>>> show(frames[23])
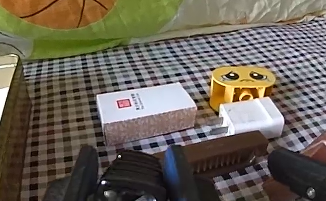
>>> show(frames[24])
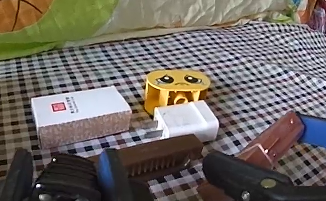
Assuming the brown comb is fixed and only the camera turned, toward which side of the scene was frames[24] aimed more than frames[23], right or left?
right
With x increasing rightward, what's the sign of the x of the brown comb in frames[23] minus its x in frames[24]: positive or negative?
positive
